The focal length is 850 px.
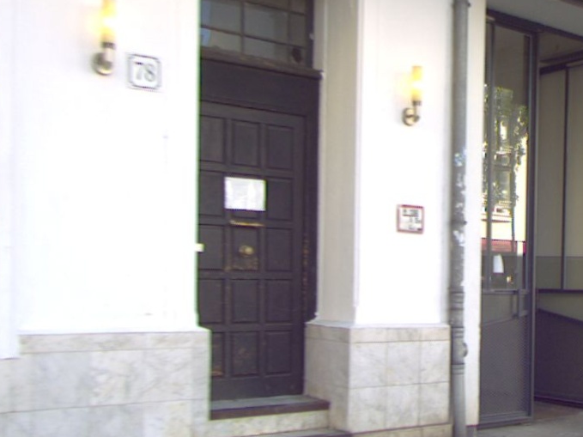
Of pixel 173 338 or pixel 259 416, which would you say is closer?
pixel 173 338

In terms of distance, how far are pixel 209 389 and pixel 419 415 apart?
1679 millimetres

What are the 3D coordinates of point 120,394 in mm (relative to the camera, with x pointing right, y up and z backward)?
(-979, -999, -5145)

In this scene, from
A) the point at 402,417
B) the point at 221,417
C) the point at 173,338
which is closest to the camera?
the point at 173,338

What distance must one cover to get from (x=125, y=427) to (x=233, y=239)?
157 centimetres

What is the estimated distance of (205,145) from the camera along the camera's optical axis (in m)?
6.12

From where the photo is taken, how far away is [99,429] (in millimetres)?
5068

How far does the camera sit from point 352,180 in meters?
6.15

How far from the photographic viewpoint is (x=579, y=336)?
28.1 ft

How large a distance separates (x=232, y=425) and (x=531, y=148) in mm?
3777

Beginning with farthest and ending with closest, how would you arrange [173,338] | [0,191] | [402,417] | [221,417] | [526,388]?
1. [526,388]
2. [402,417]
3. [221,417]
4. [173,338]
5. [0,191]

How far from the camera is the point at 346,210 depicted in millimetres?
6202

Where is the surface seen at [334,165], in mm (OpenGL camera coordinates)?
(331, 374, -6372)

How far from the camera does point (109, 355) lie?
5140 mm

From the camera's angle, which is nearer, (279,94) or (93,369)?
(93,369)

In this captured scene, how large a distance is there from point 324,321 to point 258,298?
510 mm

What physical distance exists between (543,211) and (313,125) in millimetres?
3864

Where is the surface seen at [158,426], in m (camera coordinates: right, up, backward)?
(-0.78, -1.20, -5.23)

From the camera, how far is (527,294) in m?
9.20

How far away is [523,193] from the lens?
9.35 metres

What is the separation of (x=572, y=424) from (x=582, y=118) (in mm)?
3255

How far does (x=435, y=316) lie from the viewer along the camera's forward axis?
640 centimetres
